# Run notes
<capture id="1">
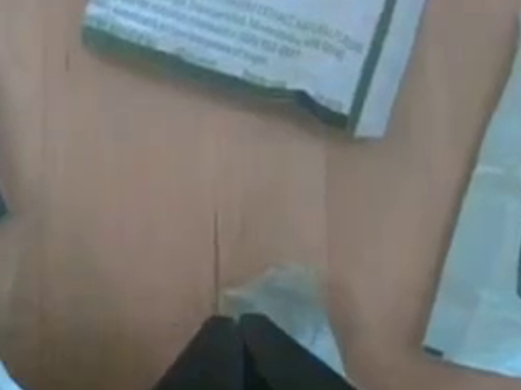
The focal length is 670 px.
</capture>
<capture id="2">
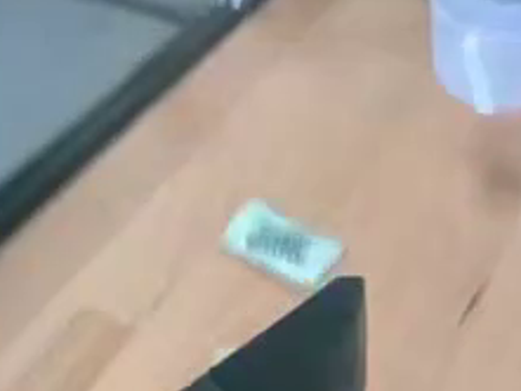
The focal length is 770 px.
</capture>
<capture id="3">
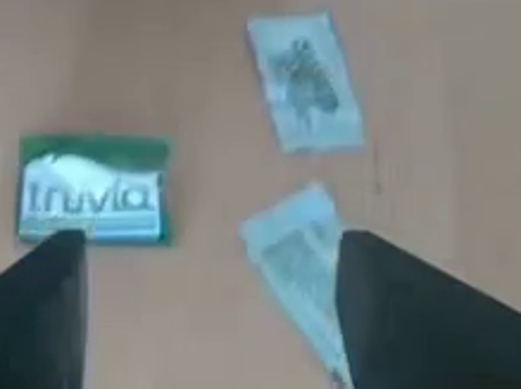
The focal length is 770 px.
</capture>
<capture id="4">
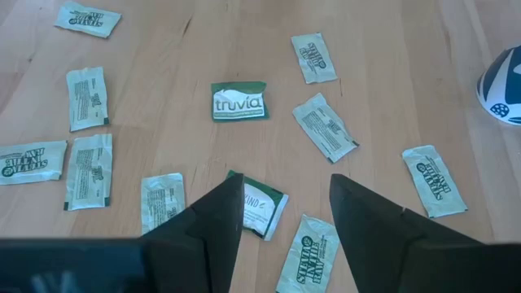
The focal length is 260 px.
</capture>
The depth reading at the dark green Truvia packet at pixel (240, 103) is 24.3 cm.
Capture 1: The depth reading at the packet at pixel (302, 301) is 11.1 cm.
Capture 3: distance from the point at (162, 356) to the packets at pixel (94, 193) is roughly 5.8 cm
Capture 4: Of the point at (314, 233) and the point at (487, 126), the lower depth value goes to the point at (314, 233).
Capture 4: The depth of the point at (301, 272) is 19.3 cm.
